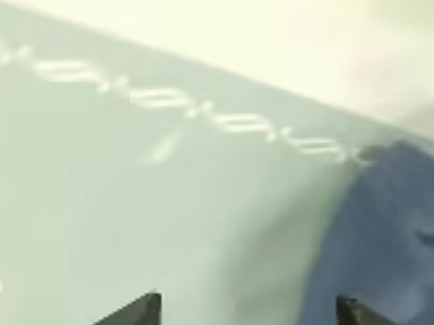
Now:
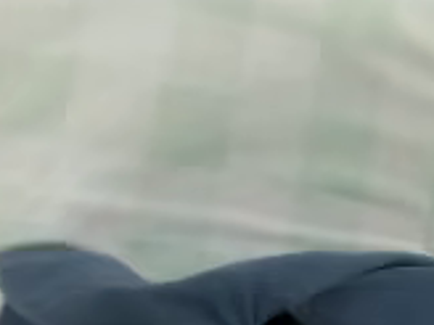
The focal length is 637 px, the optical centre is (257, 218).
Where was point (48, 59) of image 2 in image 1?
out of view
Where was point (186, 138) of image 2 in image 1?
out of view
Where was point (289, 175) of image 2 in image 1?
out of view
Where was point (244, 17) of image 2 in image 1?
out of view
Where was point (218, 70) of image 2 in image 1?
out of view
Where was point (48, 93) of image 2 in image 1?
out of view
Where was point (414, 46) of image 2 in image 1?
out of view
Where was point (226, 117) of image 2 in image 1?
out of view
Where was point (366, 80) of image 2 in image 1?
out of view
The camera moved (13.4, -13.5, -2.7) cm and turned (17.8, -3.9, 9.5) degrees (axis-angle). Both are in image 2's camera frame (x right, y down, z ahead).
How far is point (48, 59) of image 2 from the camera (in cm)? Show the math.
In image 1: out of view, so can't triangulate
Depth by eye ≈ 29.1 cm
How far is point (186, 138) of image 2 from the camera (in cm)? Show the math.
In image 1: out of view, so can't triangulate
Depth by eye ≈ 30.7 cm
